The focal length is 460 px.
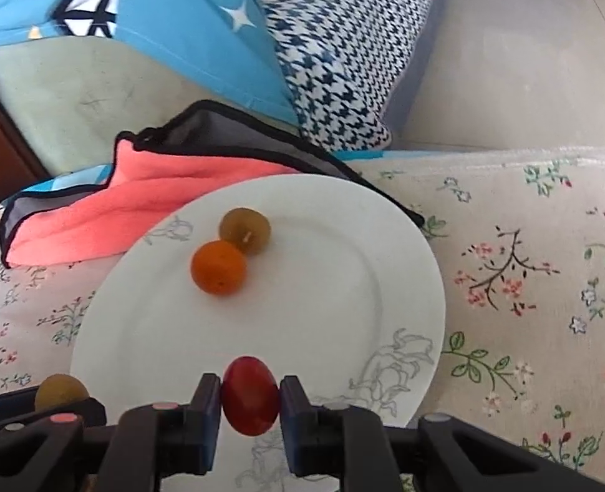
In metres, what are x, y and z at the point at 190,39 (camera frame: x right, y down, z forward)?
(-0.077, -0.151, 0.305)

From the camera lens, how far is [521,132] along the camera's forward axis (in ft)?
2.633

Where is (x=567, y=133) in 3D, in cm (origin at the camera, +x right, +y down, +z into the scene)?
(51.1, -21.8, 76.8)

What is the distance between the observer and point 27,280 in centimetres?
33.2

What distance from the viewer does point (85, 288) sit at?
12.07 inches

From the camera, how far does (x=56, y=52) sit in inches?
13.63

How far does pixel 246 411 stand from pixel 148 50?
0.288 metres

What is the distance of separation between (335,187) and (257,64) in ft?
0.414

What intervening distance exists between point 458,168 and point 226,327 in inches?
6.94

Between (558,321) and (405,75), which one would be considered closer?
(558,321)

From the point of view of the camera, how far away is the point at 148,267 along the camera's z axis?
27.9 cm

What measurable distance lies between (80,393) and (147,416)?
110mm

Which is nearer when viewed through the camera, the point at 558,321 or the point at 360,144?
the point at 558,321

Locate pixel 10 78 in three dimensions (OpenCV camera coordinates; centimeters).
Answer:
(-29.5, -18.1, 39.0)

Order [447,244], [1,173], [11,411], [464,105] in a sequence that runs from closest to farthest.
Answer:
[11,411], [447,244], [1,173], [464,105]

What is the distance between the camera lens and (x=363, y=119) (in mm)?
470

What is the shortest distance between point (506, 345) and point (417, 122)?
780 mm

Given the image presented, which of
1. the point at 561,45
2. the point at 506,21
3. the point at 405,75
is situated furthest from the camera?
the point at 506,21

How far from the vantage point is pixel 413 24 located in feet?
2.534

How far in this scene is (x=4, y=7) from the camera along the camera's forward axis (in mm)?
314

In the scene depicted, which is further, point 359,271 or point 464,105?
point 464,105

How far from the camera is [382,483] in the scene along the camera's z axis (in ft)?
0.219

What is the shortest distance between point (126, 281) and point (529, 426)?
0.238 meters
